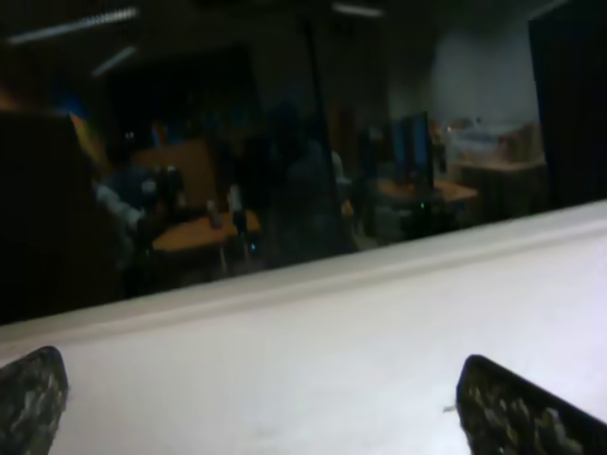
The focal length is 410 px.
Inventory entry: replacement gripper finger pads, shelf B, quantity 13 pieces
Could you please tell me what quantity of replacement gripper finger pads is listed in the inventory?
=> 13 pieces
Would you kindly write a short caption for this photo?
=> A blurry, tilted view over a white surface below dark glass, in which a room with desks and a monitor can be seen.
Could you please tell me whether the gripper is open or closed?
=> It is open.
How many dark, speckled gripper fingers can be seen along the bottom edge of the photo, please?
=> There are two gripper fingers in view.
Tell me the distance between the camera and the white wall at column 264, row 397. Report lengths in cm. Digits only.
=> 57.8
